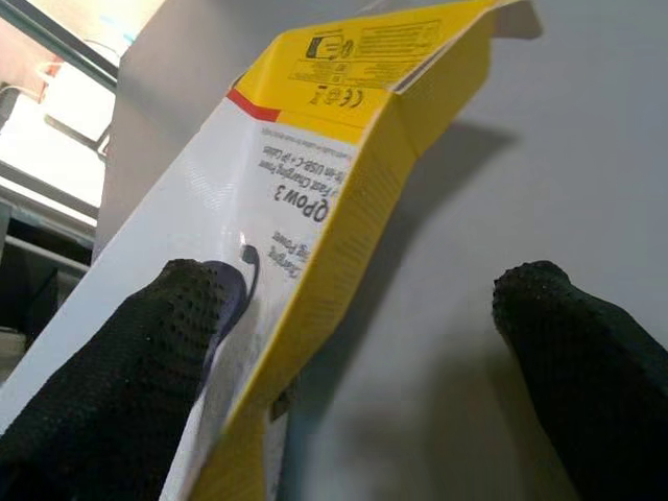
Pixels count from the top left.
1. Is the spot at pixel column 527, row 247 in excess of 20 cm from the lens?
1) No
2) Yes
1
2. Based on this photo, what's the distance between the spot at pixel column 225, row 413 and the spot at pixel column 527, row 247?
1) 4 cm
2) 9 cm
2
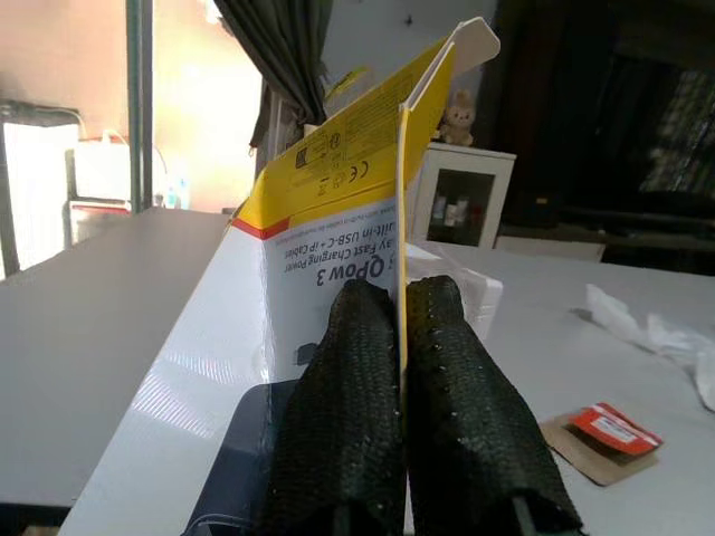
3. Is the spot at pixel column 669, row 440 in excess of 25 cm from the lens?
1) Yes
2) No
1
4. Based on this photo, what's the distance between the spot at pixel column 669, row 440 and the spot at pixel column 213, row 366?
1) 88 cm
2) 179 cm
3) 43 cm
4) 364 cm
3
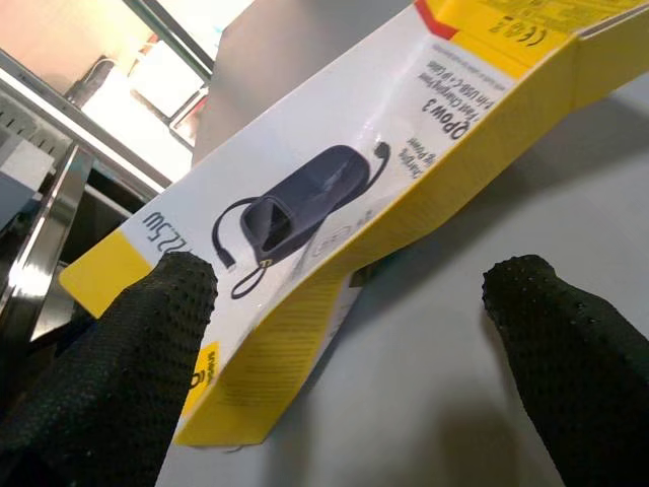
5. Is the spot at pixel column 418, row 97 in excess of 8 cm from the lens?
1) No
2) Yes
2
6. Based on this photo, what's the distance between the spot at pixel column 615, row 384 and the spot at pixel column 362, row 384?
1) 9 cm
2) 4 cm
1
